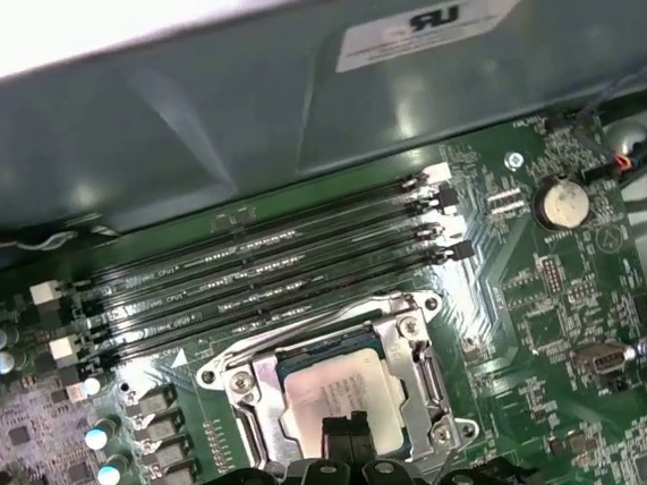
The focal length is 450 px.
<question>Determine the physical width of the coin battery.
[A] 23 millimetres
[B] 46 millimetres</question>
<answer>[A]</answer>
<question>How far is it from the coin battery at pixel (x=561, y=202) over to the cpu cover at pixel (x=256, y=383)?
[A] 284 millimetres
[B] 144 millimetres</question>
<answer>[B]</answer>
